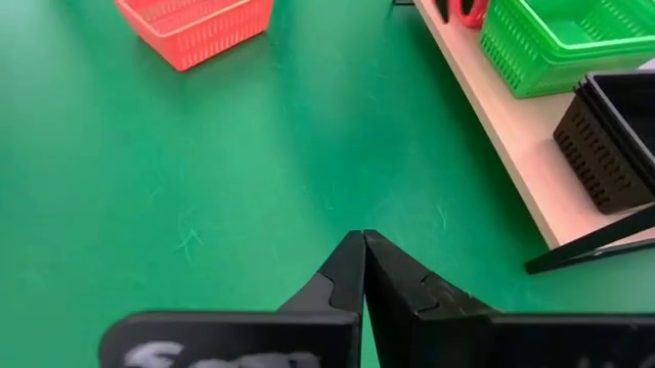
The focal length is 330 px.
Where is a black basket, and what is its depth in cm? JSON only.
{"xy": [604, 136], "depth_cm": 24.3}
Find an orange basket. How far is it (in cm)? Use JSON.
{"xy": [189, 29], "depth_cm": 32.5}
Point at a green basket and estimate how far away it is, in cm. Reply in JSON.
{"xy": [549, 41], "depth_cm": 27.6}
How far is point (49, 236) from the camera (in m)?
0.260
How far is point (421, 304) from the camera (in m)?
0.060
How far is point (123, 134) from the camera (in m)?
0.314
